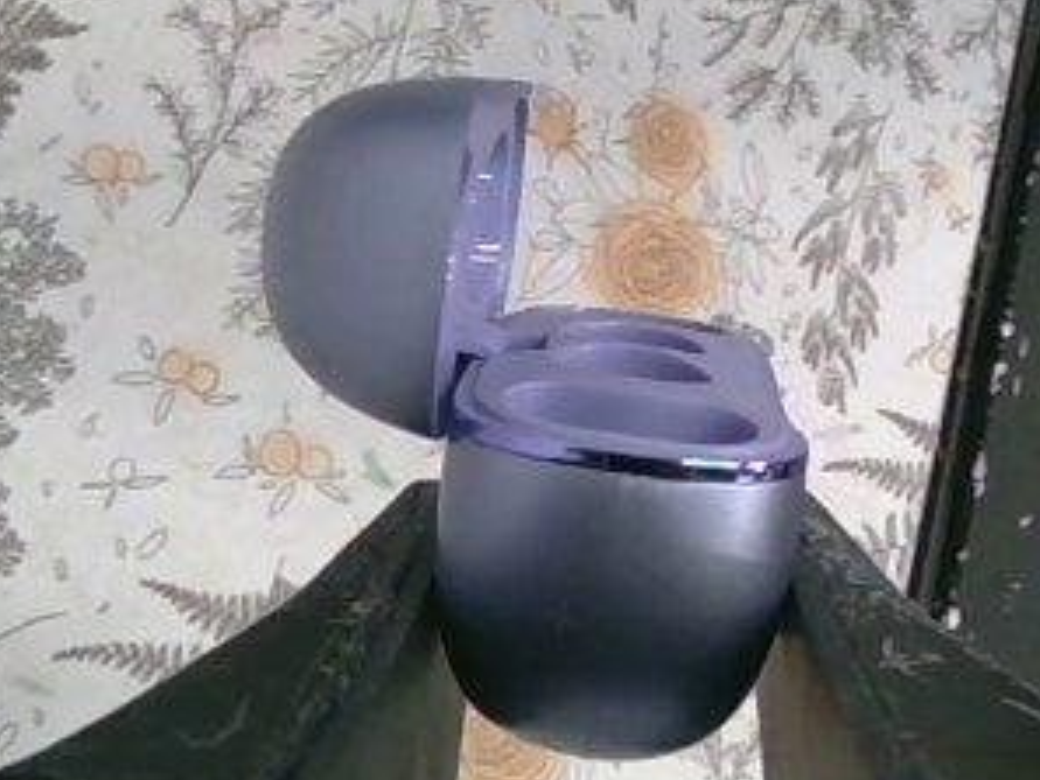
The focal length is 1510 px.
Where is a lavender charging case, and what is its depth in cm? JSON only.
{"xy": [628, 452], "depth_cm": 10.6}
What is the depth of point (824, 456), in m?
0.474
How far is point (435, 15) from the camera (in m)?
0.463
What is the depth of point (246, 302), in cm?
42.3
